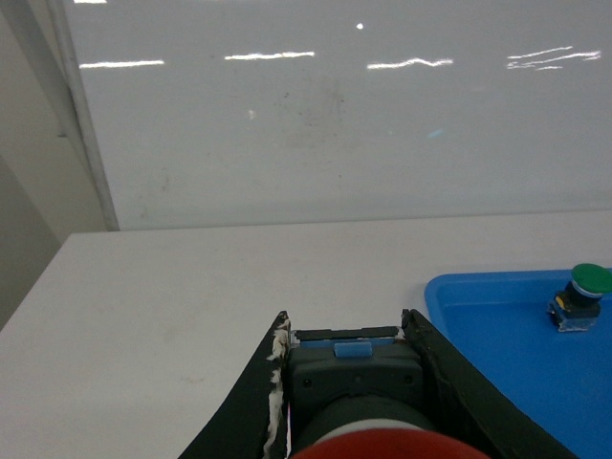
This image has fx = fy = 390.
### As seen in the photo, which lies farther from the camera: the spot at pixel (192, 141) or the red button located at (359, 403)?
A. the spot at pixel (192, 141)
B. the red button located at (359, 403)
A

### Estimate the camera's range to the spot at pixel (538, 168).
A. 257.4cm
B. 57.8cm
C. 122.0cm
B

### closest to cam between the spot at pixel (186, 371) and the spot at pixel (229, 270)?
A. the spot at pixel (229, 270)
B. the spot at pixel (186, 371)
B

### The spot at pixel (363, 412) vs the spot at pixel (463, 51), which is nearer the lens?
A. the spot at pixel (463, 51)
B. the spot at pixel (363, 412)
B

### Straight-line distance, the red button located at (359, 403) to the spot at pixel (412, 265)?
A. 96.5cm
B. 44.7cm
B

### Under 100cm from the camera, the spot at pixel (412, 265)?
A. Yes
B. No
A

